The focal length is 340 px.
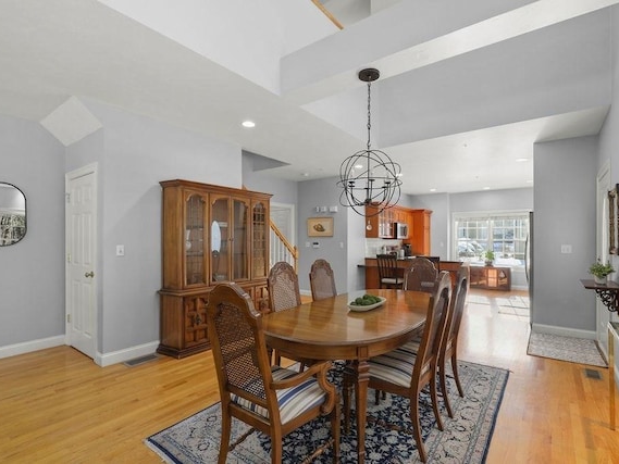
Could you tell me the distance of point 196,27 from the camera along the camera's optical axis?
7.98 feet

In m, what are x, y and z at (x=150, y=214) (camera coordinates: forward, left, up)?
(3.79, 1.73, 0.19)

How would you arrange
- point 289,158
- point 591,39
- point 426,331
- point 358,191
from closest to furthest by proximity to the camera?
point 426,331 < point 591,39 < point 289,158 < point 358,191

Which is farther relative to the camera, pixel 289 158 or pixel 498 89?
pixel 289 158

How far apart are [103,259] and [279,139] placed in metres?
2.42

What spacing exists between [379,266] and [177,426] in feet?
14.8

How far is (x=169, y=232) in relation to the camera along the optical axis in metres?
3.83

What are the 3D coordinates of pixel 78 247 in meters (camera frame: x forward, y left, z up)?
(3.86, 2.55, -0.17)

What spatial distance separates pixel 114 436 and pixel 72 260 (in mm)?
2494

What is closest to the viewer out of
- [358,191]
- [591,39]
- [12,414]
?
[12,414]

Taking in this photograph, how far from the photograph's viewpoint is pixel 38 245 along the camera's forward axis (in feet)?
12.9

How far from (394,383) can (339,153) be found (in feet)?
12.2

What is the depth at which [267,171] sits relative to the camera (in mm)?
6461

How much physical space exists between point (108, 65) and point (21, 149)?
1995mm

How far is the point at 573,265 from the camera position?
424cm

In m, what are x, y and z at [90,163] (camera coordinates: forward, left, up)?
(3.62, 2.27, 0.71)

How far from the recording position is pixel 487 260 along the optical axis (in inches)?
327

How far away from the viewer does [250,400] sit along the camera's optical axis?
165 centimetres

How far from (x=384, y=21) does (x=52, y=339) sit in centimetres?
471

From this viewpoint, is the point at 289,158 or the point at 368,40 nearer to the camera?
the point at 368,40

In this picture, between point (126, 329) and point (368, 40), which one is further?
point (126, 329)

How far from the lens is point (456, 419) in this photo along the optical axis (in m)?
2.34

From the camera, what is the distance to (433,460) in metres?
1.93
